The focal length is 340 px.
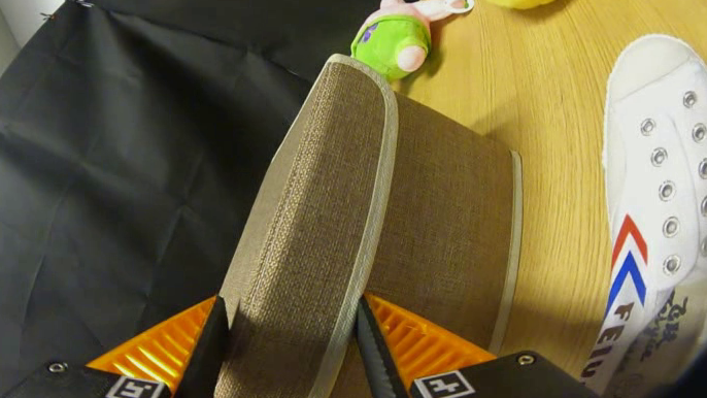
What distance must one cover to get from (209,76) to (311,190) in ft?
3.626

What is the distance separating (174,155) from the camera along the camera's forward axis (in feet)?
3.085

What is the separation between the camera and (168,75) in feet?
3.164

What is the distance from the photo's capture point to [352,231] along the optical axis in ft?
0.455

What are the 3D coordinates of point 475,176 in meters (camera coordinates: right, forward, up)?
(0.079, 0.208, 0.014)

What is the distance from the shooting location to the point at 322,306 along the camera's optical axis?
127mm

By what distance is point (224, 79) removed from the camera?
3.353 feet

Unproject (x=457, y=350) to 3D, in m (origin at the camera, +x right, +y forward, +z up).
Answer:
(0.036, 0.098, -0.057)

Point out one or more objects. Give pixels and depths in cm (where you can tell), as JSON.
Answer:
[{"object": "beige fabric storage box", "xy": [447, 230], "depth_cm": 18.6}, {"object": "light wooden table", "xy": [550, 86], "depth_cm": 24.1}, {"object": "white lace-up sneaker", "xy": [674, 189]}]

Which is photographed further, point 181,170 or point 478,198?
point 181,170

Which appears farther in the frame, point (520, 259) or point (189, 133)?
point (189, 133)

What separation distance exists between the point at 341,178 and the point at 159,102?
1081 mm

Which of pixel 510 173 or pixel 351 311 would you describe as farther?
pixel 510 173

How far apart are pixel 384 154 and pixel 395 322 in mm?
83

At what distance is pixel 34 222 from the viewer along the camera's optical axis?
76.0cm

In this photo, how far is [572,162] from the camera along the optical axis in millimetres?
207

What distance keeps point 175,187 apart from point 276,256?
3.129 ft

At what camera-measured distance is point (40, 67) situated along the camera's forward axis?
32.29 inches
